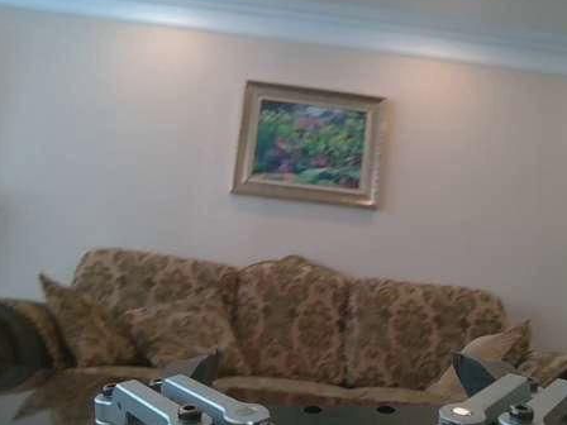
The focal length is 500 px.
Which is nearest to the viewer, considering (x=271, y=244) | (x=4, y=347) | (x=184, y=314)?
(x=4, y=347)

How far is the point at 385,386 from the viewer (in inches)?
83.79

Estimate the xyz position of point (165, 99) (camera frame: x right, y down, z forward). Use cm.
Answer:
(-65.6, -63.0, 285.9)

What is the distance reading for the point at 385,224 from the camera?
271.2 cm

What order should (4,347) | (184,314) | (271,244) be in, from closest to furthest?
(4,347)
(184,314)
(271,244)

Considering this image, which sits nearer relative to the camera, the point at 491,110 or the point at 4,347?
the point at 4,347

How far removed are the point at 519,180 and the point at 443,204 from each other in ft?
1.564

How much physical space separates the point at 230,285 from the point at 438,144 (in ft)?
4.687

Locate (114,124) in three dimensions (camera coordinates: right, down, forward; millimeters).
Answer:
(-925, -481, 2822)

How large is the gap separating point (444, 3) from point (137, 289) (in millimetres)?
2245

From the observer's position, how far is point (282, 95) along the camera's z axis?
2855 mm

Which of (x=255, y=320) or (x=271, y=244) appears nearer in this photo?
(x=255, y=320)

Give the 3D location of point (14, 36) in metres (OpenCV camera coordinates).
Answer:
(-1.505, -0.987, 2.934)

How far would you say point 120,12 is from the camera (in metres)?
2.968

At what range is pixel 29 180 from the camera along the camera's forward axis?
2.746 m

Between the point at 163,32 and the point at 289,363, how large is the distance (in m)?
1.999

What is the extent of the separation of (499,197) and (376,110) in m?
0.855

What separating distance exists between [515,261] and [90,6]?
280.7 centimetres

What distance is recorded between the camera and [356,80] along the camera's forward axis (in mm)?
2900

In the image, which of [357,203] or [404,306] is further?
[357,203]

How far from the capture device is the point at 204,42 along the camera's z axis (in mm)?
2938

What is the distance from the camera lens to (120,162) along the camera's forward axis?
277.4 centimetres

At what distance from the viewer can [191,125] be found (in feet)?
9.270
